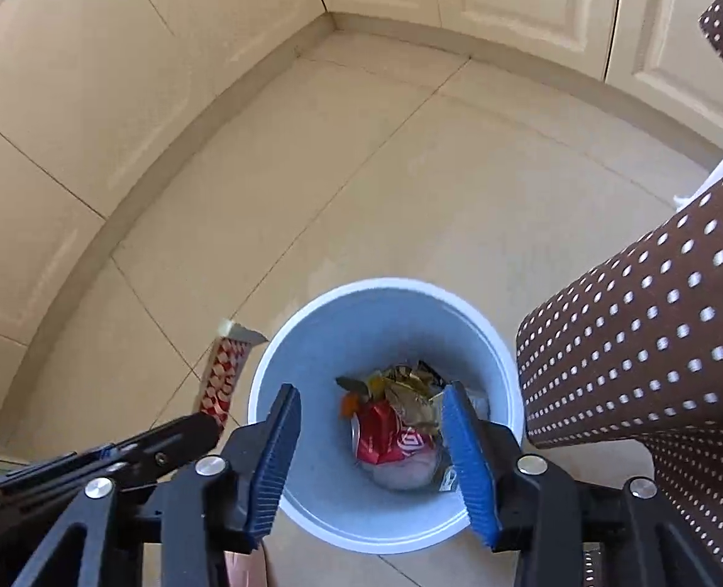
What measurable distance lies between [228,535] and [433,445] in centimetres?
43.9

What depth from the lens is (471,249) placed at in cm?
62.6

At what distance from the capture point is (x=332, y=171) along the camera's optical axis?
0.77 m

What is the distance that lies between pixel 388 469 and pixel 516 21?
2.817ft

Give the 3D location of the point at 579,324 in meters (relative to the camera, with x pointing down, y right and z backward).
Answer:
(0.016, 0.114, -0.179)

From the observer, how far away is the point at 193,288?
751 mm

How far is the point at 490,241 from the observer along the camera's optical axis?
62.3 cm

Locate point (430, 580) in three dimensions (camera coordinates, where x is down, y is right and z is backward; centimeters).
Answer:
(41.7, 9.7, -44.3)

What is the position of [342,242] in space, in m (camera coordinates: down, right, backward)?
(-0.091, -0.034, -0.694)

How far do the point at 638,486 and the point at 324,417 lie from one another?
448 millimetres

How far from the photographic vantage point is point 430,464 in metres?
0.47

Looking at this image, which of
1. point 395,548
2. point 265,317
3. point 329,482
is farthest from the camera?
point 265,317

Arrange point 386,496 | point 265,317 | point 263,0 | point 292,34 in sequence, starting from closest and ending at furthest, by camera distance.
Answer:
point 386,496 → point 265,317 → point 263,0 → point 292,34

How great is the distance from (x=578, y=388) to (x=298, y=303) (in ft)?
1.77

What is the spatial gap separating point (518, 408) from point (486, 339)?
0.07 m

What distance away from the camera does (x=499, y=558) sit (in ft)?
1.42

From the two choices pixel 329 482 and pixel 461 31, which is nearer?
pixel 329 482

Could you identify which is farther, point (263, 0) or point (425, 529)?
point (263, 0)

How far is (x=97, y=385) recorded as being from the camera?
0.74 m

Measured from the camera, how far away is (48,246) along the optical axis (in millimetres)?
707

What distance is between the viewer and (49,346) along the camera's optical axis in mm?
822

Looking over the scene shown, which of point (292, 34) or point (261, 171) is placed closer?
point (261, 171)

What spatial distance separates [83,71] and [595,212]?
1.06 meters
